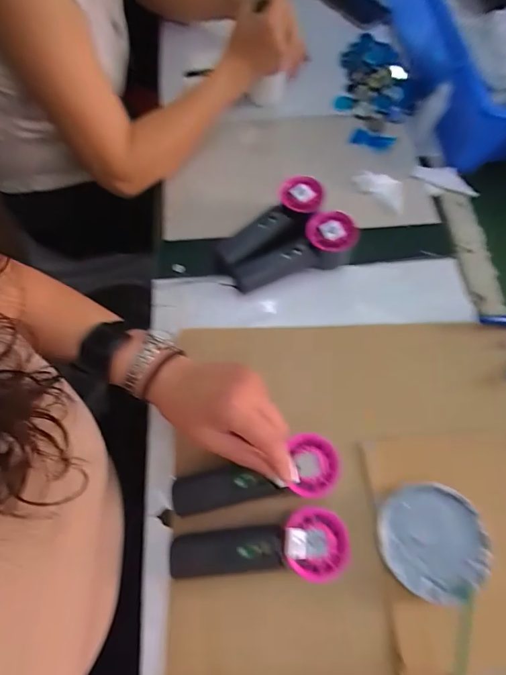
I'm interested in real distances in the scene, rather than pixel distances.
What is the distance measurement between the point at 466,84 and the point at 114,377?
584 mm

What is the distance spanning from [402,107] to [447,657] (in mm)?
712

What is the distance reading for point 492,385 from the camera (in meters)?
0.461

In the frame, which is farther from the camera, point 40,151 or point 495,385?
point 40,151

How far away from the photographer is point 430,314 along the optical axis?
19.32 inches

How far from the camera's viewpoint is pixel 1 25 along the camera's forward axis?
40.4 cm

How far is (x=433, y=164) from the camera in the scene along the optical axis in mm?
586

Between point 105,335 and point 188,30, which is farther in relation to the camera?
point 188,30

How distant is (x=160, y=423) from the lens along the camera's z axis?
16.00 inches

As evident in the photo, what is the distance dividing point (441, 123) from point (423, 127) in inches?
1.00

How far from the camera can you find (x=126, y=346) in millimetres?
355

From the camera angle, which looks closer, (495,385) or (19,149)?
(495,385)

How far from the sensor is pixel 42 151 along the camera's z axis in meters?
0.575

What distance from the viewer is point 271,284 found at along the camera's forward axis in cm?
48.2

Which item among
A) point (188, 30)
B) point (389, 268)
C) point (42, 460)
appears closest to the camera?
point (42, 460)

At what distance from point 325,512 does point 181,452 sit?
15.6 cm

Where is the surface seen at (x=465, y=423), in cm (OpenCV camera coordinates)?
(26.6, 10.8, 48.1)

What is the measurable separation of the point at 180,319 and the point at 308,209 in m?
0.209

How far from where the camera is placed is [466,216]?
543mm

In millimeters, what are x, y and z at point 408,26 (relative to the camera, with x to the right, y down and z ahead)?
(292, -585, 722)

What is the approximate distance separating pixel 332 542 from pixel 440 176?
1.701 feet

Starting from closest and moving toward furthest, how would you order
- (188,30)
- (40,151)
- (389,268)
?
(389,268), (40,151), (188,30)

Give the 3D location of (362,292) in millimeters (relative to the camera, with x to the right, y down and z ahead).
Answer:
(140, -57, 494)
